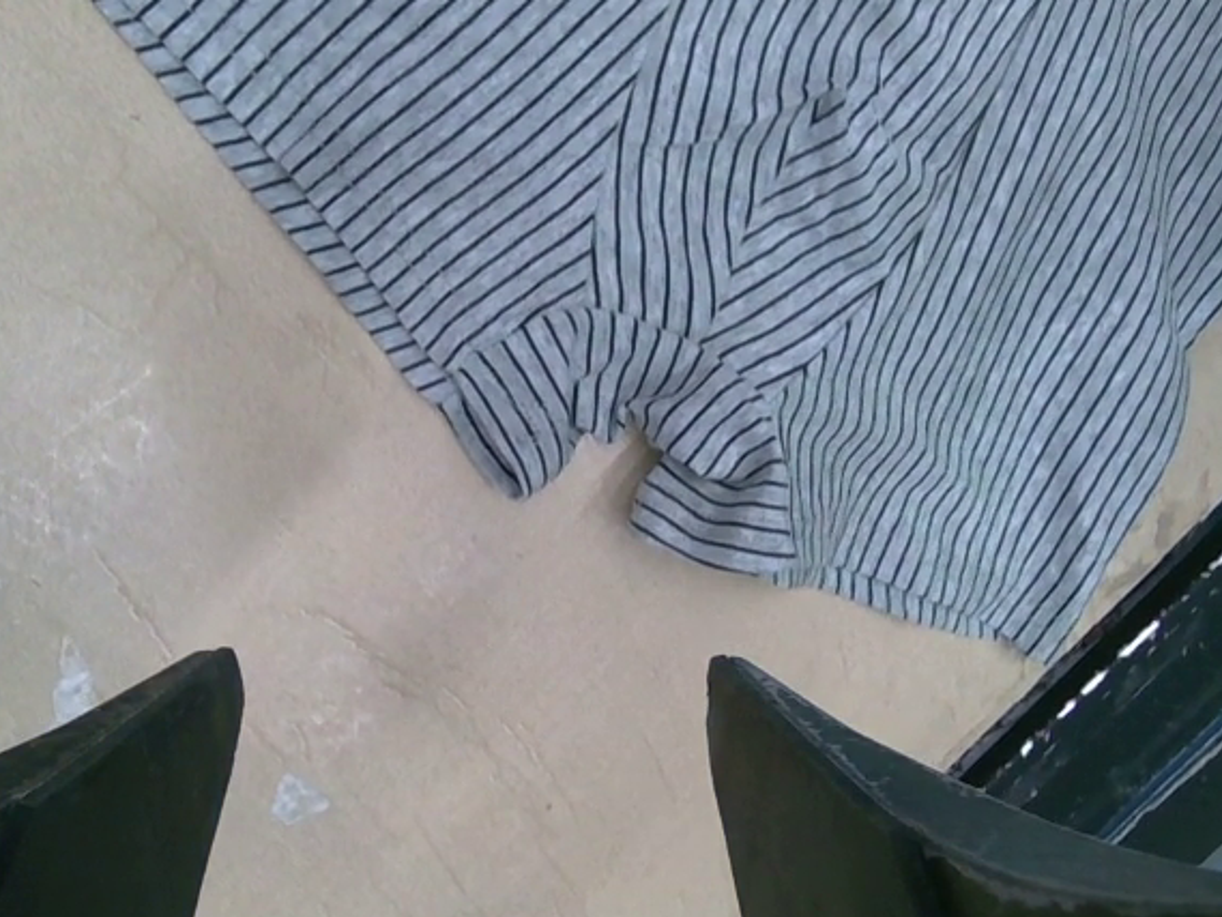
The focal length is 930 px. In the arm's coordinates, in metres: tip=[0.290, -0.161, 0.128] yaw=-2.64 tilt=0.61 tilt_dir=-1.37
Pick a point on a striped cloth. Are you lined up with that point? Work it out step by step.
Striped cloth: pixel (842, 241)
Where the gripper would land if lowered vertically: (403, 500)
Offset right in the picture ≈ 0.126 m
Offset up in the picture ≈ 0.072 m
Picture right, in the arm's axes = (cos(yaw), sin(yaw)) = (cos(-2.64), sin(-2.64)) = (-0.877, -0.481)
Picture up, in the arm's axes = (-sin(yaw), cos(yaw)) = (0.481, -0.877)
Move = offset right × picture right + offset up × picture up = 0.126 × (-0.877, -0.481) + 0.072 × (0.481, -0.877) = (-0.076, -0.124) m
New position = tip + move = (0.290, -0.161) + (-0.076, -0.124) = (0.214, -0.285) m
Length of the move = √((-0.076)² + (-0.124)²) = 0.145 m
Lined up (within 0.02 m)? 0.145 ≥ 0.02, so no
